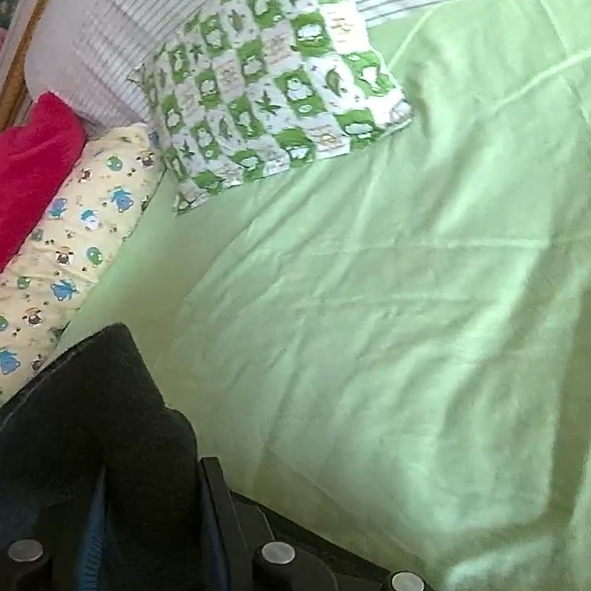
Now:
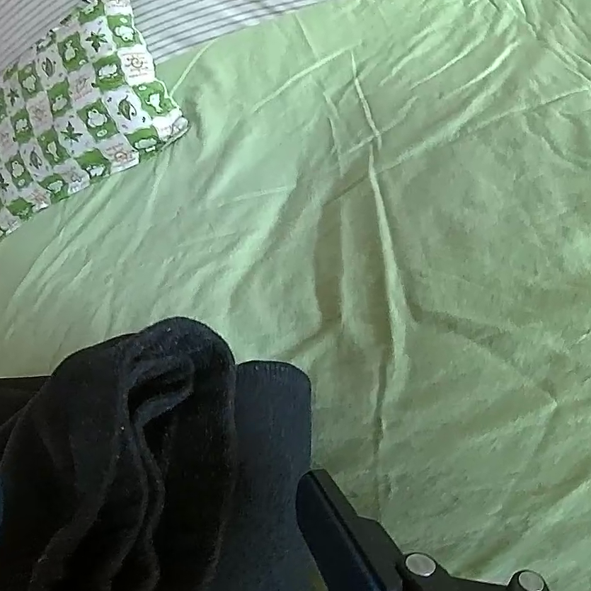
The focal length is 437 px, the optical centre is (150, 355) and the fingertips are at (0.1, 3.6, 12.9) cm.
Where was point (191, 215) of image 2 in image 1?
[413, 250]
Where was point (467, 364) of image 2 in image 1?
out of view
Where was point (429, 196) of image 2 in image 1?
out of view
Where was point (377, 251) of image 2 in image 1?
out of view
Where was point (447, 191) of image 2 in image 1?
out of view
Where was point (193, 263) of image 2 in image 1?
[408, 333]
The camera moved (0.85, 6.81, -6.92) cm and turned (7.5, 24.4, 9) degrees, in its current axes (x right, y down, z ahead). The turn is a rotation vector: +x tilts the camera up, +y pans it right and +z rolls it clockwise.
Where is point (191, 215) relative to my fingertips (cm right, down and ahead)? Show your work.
Same point in image 1: (413, 250)
Lens distortion: too large to triangulate
Depth by eye ≈ 34.4 cm
Right of the camera ≈ 3.4 cm
Down from the camera ≈ -11.5 cm
Offset = (right, down, depth) − fingertips = (3.4, -11.5, 34.4) − (0.1, 3.6, 12.9) = (3.3, -15.1, 21.5) cm
Would the fingertips close on that exact spot? no
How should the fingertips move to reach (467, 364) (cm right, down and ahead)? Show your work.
Same point in image 1: out of view, so can't triangulate
Depth by eye ≈ 13.8 cm
Right of the camera ≈ 12.5 cm
Down from the camera ≈ 0.3 cm
Offset = (right, down, depth) − fingertips = (12.5, 0.3, 13.8) − (0.1, 3.6, 12.9) = (12.4, -3.3, 0.9) cm
Would the fingertips close on that exact spot? no
